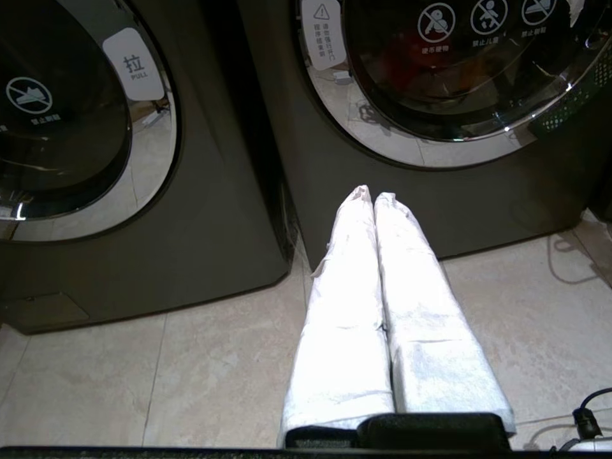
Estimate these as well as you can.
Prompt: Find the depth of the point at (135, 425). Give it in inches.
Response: 34.9 inches

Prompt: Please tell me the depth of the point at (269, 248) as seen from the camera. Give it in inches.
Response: 37.6 inches

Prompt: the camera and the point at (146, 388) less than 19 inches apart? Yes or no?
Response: no

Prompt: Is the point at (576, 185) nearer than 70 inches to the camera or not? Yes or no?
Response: yes

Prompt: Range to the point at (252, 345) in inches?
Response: 37.6 inches

